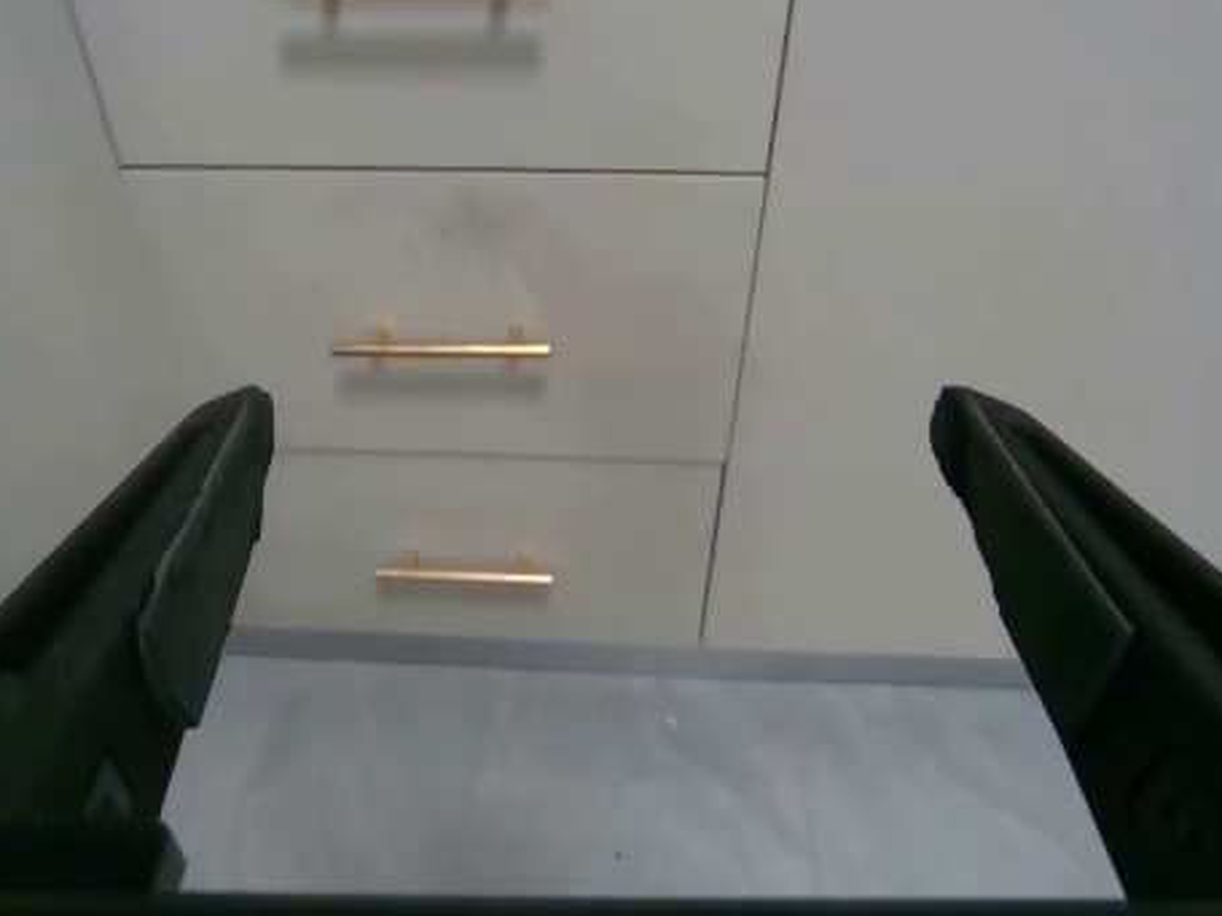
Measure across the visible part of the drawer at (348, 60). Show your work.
Physical size ≈ 37.2 cm
Edge pixels: (92, 60), (780, 60)
Size in the image = 780 - 92 = 688 px
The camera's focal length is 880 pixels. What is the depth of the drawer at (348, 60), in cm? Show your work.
Depth = focal length * physical size / size in the image = 880 * 37.2 / 688 = 47.6 cm
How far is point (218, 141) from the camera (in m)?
0.505
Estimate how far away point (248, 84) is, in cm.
48.2
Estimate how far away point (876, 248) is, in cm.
53.2
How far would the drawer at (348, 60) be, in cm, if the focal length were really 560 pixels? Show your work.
Depth = focal length * physical size / size in the image = 560 * 37.2 / 688 = 30.3 cm
